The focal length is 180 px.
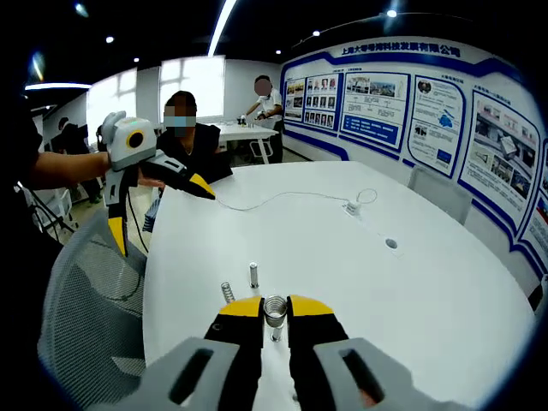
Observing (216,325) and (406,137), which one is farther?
(406,137)

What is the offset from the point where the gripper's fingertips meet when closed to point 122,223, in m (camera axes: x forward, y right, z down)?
(0.036, -0.196, -0.048)

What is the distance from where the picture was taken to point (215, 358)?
0.143 ft

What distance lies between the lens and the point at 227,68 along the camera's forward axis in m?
3.28

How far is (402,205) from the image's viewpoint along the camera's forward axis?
626 millimetres

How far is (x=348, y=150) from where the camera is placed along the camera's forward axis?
8.613ft

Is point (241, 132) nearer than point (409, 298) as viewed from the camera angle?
No

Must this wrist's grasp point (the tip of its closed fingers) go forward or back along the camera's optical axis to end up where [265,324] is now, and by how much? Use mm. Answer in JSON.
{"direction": "forward", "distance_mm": 115}

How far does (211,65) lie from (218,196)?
4550 mm

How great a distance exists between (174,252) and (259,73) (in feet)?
16.15

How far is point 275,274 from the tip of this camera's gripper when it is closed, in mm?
216

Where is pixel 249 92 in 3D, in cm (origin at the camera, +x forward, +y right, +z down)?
(382.7, -70.0, -302.3)

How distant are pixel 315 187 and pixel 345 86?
2.59 m

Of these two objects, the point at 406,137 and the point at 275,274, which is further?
the point at 406,137

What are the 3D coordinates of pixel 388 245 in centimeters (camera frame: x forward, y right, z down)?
(41.6, 30.0, 9.0)

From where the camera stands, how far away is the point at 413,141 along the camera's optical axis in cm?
153.4

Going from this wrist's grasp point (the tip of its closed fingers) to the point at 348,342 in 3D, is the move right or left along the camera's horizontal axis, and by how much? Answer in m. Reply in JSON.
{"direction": "right", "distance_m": 0.023}

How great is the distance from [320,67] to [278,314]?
378.0 centimetres

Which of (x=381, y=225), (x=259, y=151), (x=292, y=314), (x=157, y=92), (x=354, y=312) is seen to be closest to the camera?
(x=292, y=314)

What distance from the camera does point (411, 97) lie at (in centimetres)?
133.2

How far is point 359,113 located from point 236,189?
2457 mm

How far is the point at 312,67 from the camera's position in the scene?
2724 millimetres

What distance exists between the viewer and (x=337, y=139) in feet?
9.06

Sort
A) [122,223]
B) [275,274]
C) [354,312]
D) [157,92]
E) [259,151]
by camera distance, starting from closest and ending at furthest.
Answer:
[122,223] < [354,312] < [275,274] < [259,151] < [157,92]

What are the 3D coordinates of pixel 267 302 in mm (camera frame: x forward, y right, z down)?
(112, -7, 61)

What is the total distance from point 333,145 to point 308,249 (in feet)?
9.71

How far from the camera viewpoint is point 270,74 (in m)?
3.74
